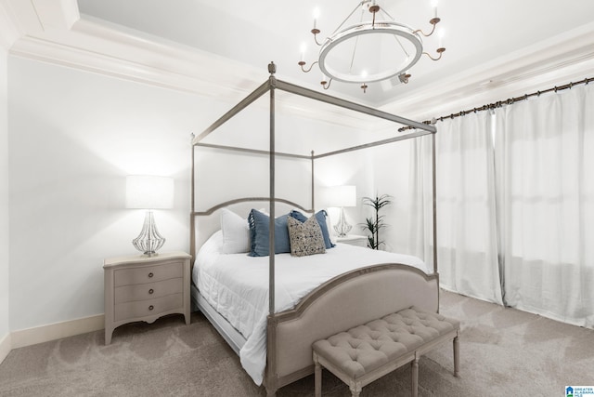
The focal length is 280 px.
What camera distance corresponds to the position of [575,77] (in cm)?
272

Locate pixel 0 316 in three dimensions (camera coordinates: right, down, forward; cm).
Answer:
(-222, 88, 212)

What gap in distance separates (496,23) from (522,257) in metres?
2.43

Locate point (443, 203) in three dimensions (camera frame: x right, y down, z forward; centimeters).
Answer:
(195, 6, 377)

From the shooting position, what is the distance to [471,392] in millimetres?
1703

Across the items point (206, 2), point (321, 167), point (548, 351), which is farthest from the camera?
point (321, 167)

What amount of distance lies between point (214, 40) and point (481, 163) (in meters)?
3.32

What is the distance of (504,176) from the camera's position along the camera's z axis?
318cm

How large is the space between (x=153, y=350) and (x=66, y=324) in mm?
915

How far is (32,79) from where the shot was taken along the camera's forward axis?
2379 millimetres

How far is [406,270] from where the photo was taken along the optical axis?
223 cm

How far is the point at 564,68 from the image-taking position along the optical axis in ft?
8.89

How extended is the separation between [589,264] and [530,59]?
79.1 inches

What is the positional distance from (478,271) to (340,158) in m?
2.37

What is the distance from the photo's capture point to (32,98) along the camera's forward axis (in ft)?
7.80

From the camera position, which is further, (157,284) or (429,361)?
(157,284)

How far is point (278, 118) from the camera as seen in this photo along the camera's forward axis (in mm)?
3785

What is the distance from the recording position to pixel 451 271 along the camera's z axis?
3670mm

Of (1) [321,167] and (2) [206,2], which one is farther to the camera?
(1) [321,167]

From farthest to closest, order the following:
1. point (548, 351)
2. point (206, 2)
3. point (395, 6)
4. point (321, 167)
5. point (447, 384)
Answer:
1. point (321, 167)
2. point (395, 6)
3. point (206, 2)
4. point (548, 351)
5. point (447, 384)

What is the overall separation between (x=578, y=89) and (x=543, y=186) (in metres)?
0.93

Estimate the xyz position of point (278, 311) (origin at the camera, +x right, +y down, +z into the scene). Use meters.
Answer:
(-0.10, 0.64, 1.60)
